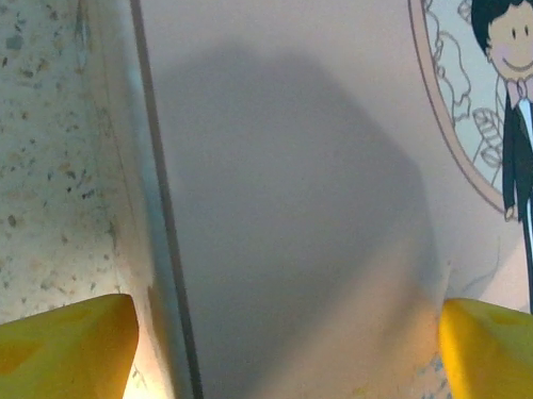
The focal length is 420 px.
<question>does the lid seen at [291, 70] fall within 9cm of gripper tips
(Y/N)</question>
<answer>Y.</answer>
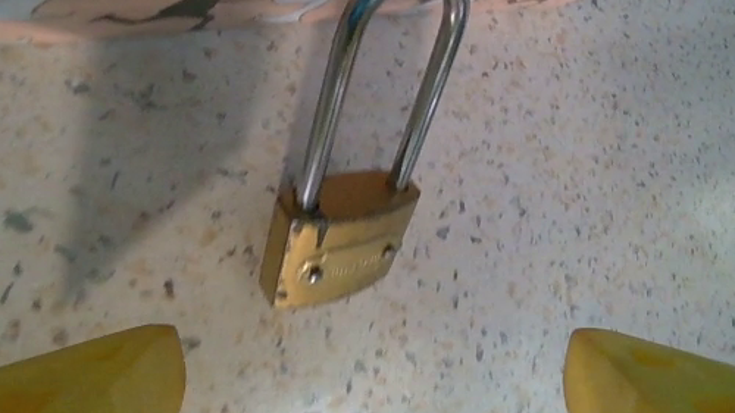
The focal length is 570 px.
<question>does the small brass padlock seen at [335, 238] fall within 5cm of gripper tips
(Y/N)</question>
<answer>Y.</answer>
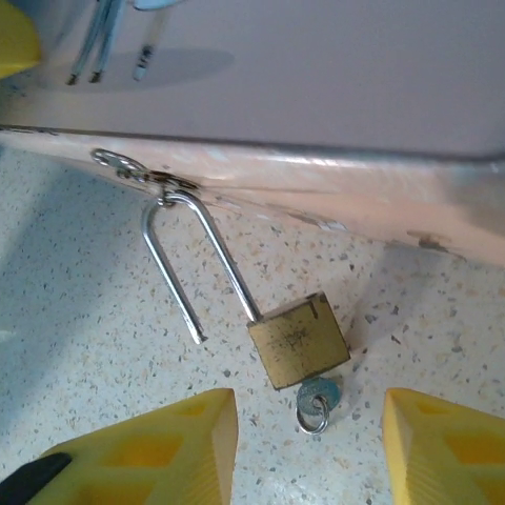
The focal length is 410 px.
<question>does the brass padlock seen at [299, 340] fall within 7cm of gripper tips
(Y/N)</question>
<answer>Y.</answer>
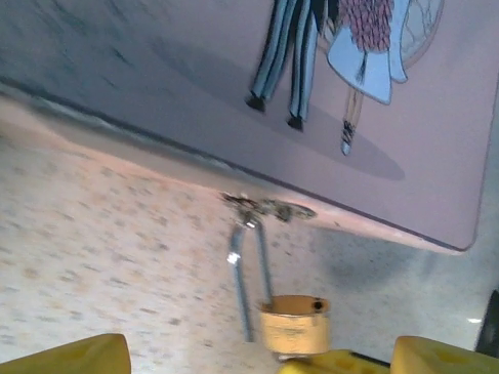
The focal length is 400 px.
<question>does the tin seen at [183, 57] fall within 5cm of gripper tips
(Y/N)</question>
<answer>N.</answer>
